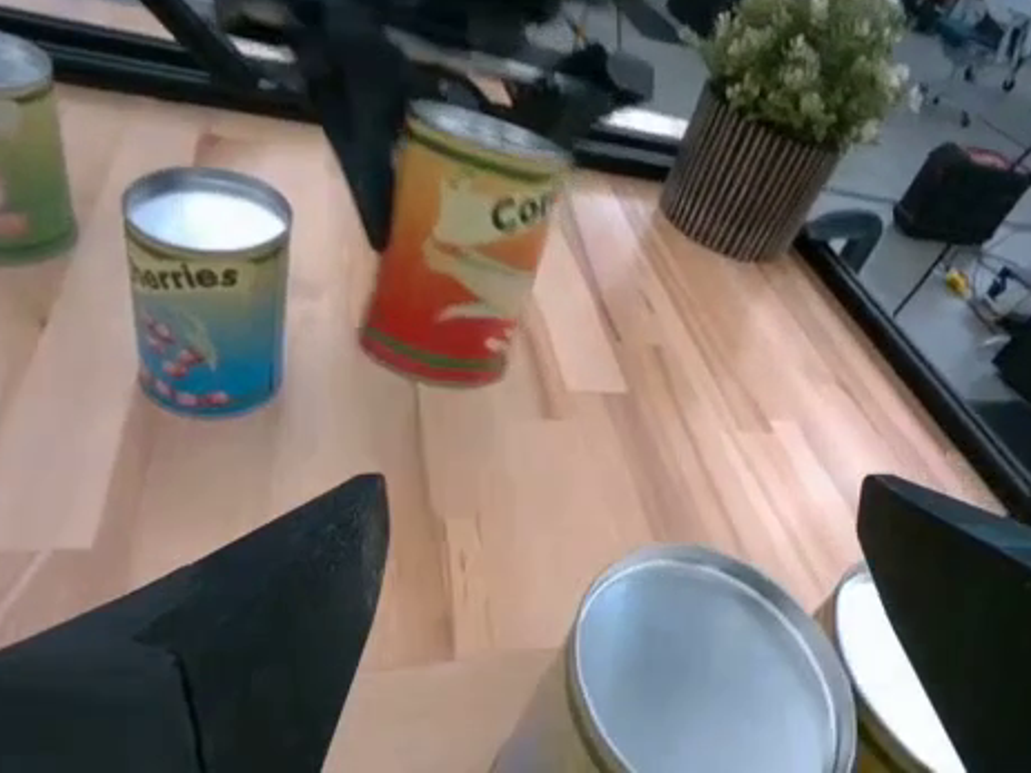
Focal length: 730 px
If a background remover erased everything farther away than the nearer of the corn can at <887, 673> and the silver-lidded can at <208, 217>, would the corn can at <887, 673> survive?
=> yes
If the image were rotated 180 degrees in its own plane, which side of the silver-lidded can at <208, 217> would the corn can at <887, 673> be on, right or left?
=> left
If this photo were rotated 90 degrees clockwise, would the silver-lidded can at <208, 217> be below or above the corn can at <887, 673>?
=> above
